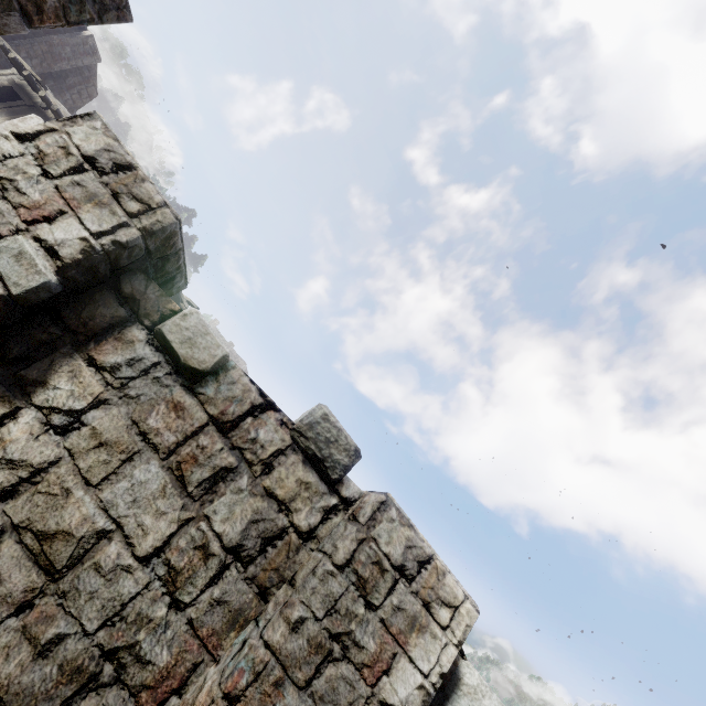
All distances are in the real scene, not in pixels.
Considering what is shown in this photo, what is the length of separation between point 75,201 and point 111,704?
143 inches

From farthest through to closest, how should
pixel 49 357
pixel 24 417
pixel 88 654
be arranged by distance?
1. pixel 49 357
2. pixel 24 417
3. pixel 88 654

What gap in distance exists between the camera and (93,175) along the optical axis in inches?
117

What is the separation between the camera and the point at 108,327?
3.01 meters

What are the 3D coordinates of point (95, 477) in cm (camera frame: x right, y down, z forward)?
(-194, 93, 266)

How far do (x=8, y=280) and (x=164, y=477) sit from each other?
1795 millimetres

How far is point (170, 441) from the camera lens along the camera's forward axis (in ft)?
9.52

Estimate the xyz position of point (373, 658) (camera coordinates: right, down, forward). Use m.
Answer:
(0.15, 2.23, 2.58)

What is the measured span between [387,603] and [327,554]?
59 centimetres

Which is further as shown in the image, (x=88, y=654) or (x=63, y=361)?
(x=63, y=361)

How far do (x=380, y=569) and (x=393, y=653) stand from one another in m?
0.56

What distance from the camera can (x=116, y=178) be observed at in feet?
9.94

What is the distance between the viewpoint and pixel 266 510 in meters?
2.99

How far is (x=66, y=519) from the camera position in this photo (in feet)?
8.28

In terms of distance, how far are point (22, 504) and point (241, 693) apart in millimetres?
1954

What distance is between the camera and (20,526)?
95.5 inches

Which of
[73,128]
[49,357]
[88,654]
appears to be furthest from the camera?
[73,128]

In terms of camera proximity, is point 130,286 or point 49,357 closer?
point 49,357

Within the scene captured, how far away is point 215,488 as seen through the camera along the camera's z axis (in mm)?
2912

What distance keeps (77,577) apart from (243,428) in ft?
4.78

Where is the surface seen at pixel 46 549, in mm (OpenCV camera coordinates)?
(-2112, 1359, 2436)

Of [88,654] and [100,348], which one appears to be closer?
[88,654]

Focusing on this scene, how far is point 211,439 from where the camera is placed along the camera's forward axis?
3014 mm
